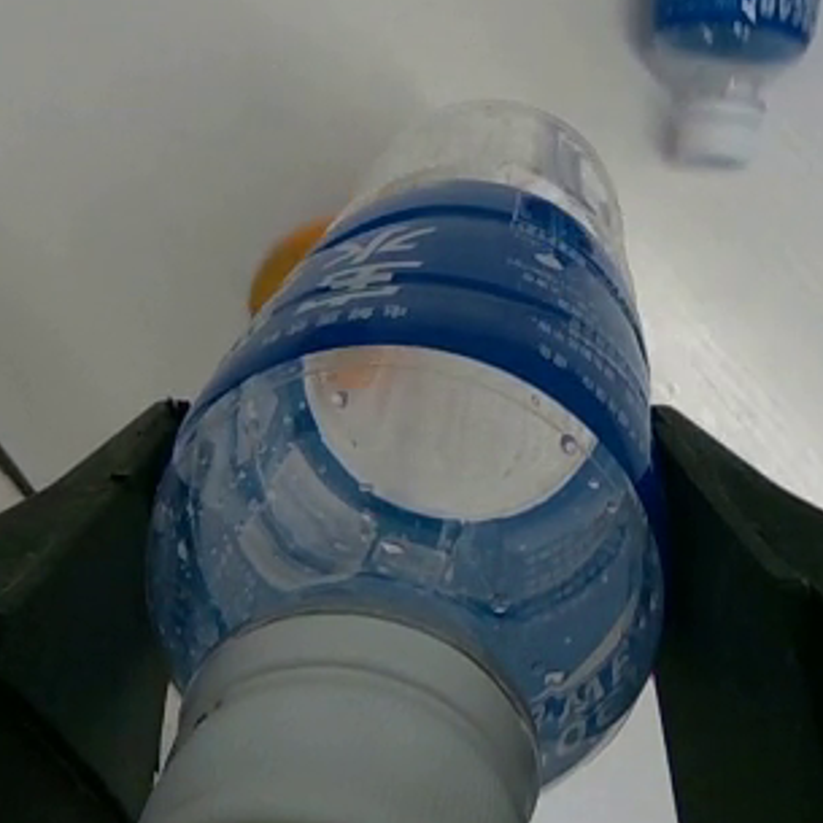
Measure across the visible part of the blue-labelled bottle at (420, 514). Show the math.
Real size: about 5.4 cm
Edges: (158, 490), (658, 536)
Size in pixels = sqrt((658 - 158)^2 + (536 - 490)^2) = 502 px
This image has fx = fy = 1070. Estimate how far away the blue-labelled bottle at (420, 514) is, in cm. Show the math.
Distance = focal length * real size / size in pixels = 1070 * 5.4 / 502 = 11.5 cm
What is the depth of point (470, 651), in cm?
9.2
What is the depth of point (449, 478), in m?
0.103
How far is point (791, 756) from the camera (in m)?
0.084
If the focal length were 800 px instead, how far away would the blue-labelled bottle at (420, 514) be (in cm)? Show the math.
Distance = focal length * real size / size in pixels = 800 * 5.4 / 502 = 8.6 cm
